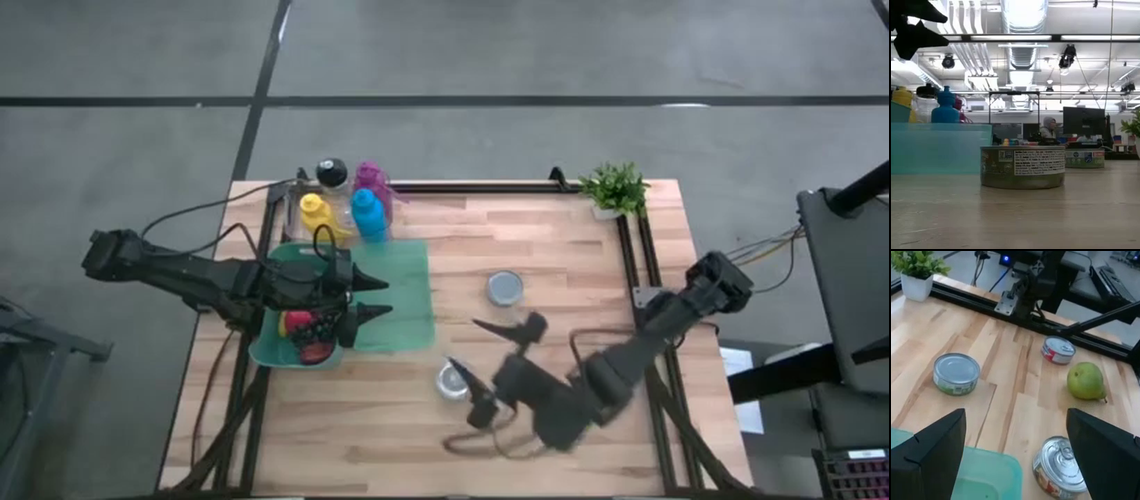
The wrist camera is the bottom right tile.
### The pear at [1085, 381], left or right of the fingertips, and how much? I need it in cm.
16.7 cm right

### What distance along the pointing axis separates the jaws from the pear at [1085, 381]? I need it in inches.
13.0 in

